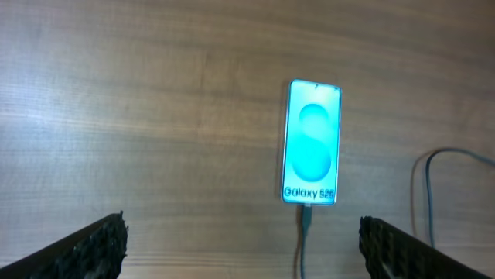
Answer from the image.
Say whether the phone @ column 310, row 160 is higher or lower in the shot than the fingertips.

higher

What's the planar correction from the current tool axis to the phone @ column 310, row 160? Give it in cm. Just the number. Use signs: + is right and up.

7.5, -8.1

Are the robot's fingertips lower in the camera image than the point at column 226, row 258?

no

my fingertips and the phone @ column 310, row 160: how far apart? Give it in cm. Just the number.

21.8

